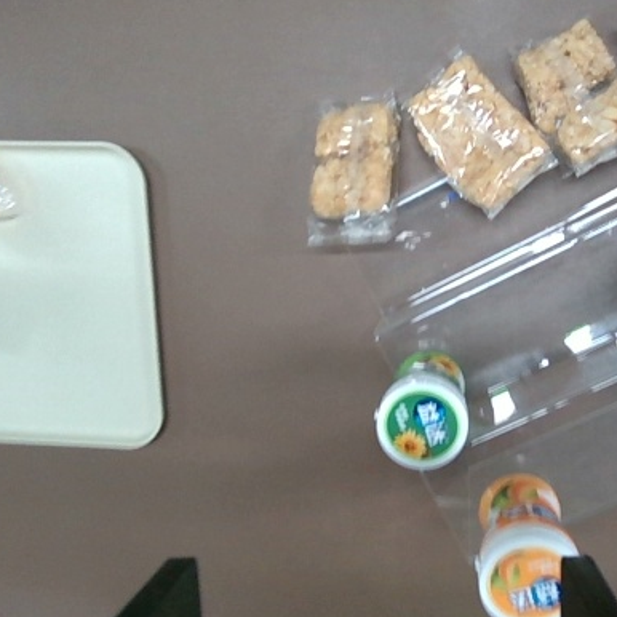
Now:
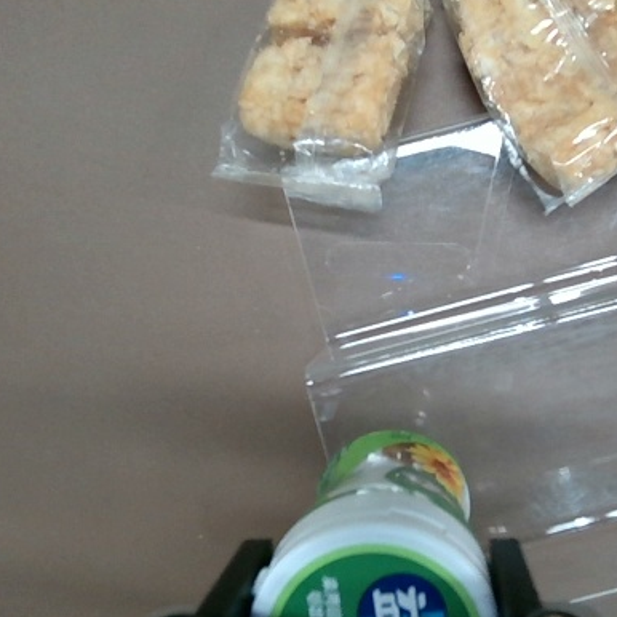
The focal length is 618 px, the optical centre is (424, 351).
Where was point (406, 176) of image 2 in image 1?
[405, 218]
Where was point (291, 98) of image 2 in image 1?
[337, 196]
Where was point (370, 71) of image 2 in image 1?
[373, 173]
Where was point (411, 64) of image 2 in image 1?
[394, 159]
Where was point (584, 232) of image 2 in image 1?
[512, 222]
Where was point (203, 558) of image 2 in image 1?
[341, 443]
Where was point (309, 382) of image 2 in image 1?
[377, 338]
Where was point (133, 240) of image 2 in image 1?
[267, 279]
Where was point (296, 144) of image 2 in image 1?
[345, 219]
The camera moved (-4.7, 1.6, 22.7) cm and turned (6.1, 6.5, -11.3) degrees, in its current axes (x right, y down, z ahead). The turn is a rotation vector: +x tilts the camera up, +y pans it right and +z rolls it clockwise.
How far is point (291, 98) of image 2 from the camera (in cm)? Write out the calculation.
In image 1: (337, 196)
Lens distortion: small
With the camera's turn undone = (337, 196) rotated by (-6.1, -6.5, 11.3) degrees = (293, 241)
Parallax in y = 241 - 98 = 143 px
Pixels from centre = 241 - 351 = -110 px
Depth = (focal length * move down - pixels from centre * move ahead) / parallax = (618 * 1.6 - (-110) * 22.7) / 143 = (988.8 - (-2497)) / 143 = 3485.8 / 143 = 24.4 cm
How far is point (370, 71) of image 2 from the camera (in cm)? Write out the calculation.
In image 1: (373, 173)
Lens distortion: small
With the camera's turn undone = (373, 173) rotated by (-6.1, -6.5, 11.3) degrees = (333, 227)
Parallax in y = 227 - 71 = 156 px
Pixels from centre = 227 - 351 = -124 px
Depth = (focal length * move down - pixels from centre * move ahead) / parallax = (618 * 1.6 - (-124) * 22.7) / 156 = (988.8 - (-2814.8)) / 156 = 3803.6 / 156 = 24.4 cm
